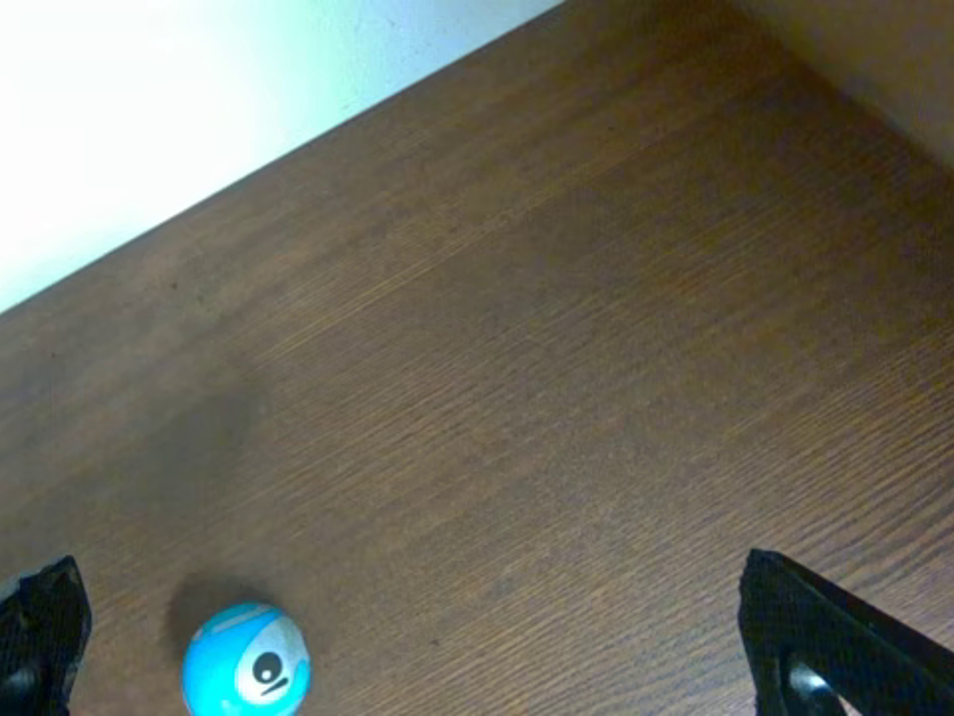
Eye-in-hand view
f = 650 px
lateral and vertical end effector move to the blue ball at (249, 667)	3 inches left and 7 inches down.
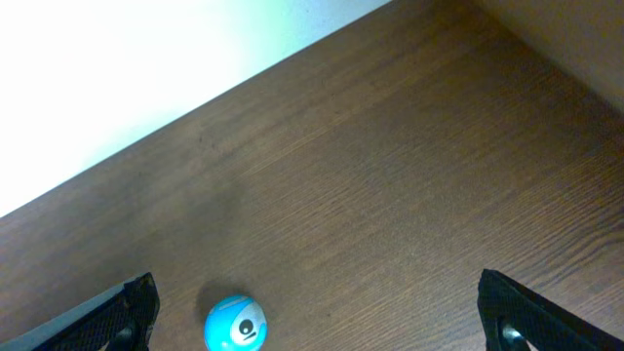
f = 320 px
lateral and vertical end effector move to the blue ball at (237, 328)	3 inches left and 7 inches down.
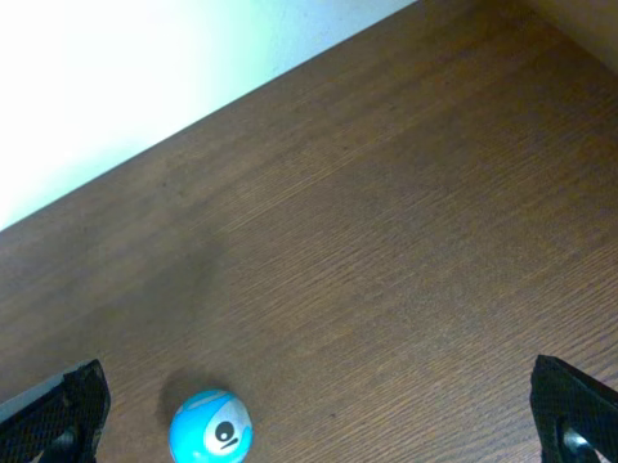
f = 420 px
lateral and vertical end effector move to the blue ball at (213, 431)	3 inches left and 7 inches down.
